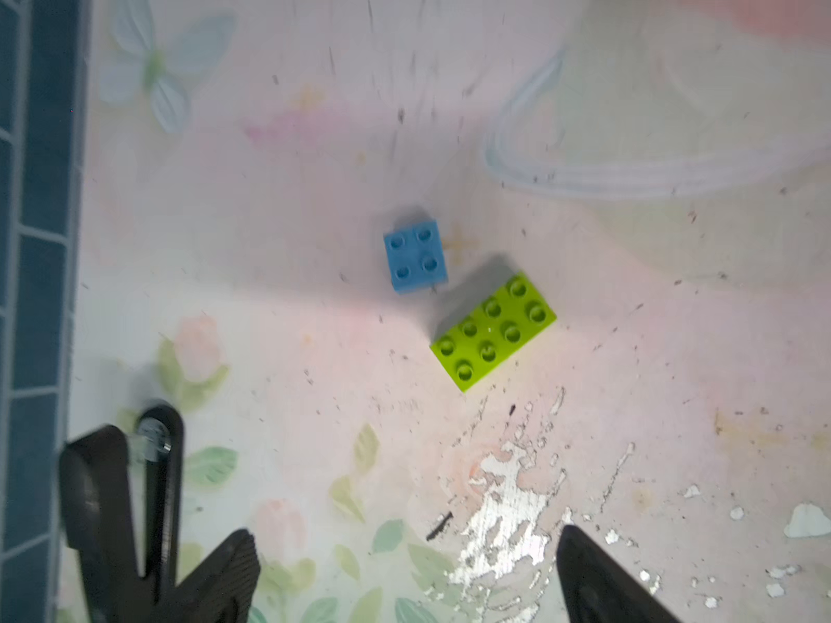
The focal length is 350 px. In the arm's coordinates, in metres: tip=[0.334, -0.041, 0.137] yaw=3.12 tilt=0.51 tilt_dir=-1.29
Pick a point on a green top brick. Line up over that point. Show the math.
Green top brick: pixel (514, 314)
Spot straight below the gripper: (440, 421)
Gap right in the picture ≈ 0.044 m
Gap up in the picture ≈ 0.063 m
Picture right, in the arm's axes = (cos(yaw), sin(yaw)) = (cos(3.12), sin(3.12)) = (-1.000, 0.022)
Picture up, in the arm's axes = (-sin(yaw), cos(yaw)) = (-0.022, -1.000)
Move = gap right · picture right + gap up · picture up = 0.044 · (-1.000, 0.022) + 0.063 · (-0.022, -1.000) = (-0.045, -0.062) m
Goal = tip + move = (0.334, -0.041) + (-0.045, -0.062) = (0.289, -0.103) m
Length of the move = √((-0.045)² + (-0.062)²) = 0.077 m
Already lined up (within 0.02 m)? 0.077 ≥ 0.02, so no
